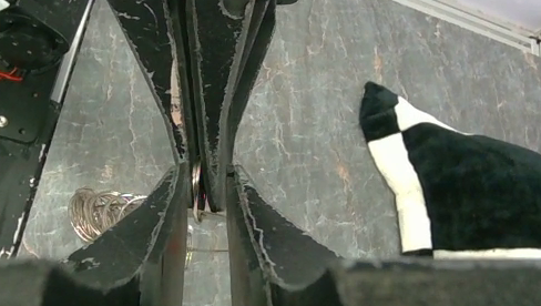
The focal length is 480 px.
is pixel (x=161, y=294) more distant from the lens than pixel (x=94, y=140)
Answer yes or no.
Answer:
no
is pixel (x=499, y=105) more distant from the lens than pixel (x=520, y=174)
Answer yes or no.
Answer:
yes
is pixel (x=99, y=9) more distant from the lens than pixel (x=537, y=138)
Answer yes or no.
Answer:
no
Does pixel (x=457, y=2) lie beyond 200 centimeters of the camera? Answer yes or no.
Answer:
no
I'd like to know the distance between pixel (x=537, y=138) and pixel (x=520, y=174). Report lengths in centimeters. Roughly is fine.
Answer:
27 centimeters
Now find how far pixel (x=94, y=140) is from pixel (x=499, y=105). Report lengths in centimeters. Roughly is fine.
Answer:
57 centimeters
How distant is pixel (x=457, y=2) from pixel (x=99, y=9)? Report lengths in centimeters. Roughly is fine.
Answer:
56 centimeters
